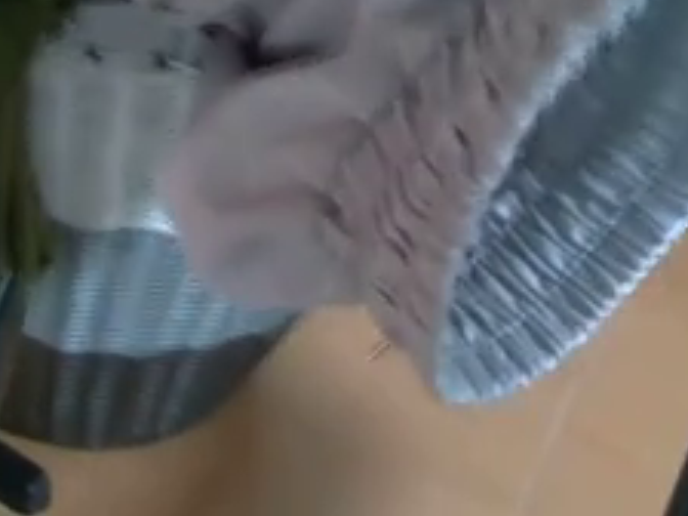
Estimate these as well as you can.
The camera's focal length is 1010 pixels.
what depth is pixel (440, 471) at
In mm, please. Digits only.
1012
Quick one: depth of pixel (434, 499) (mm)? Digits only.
988
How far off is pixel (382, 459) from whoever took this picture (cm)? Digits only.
99.6
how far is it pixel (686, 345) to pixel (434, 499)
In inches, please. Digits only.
16.6
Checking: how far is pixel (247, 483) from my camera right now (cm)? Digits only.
93.4
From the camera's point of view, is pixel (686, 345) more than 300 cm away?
No.
